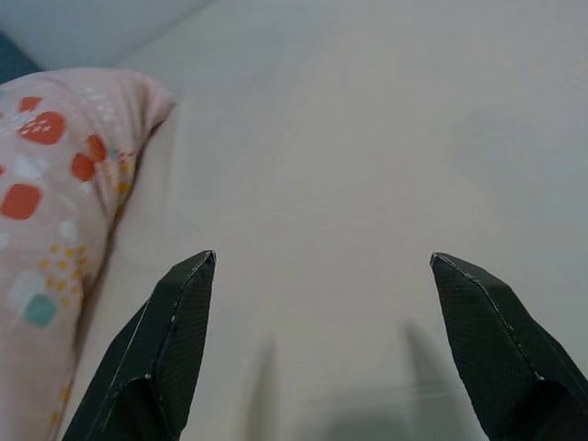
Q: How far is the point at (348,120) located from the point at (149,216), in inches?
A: 8.6 in.
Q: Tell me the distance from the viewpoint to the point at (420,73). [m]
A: 0.318 m.
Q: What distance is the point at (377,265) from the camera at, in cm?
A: 21.0 cm.
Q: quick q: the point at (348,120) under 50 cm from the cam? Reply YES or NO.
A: YES.
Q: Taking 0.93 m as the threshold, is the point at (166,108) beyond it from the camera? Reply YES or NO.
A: NO.
